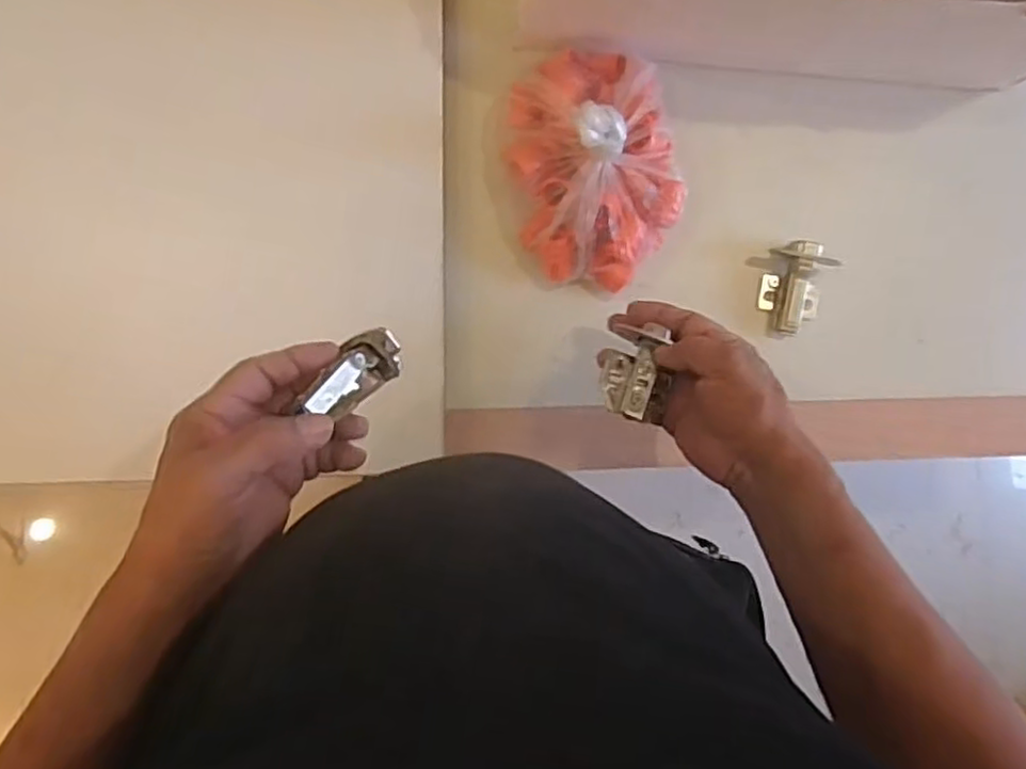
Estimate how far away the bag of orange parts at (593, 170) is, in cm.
58.0
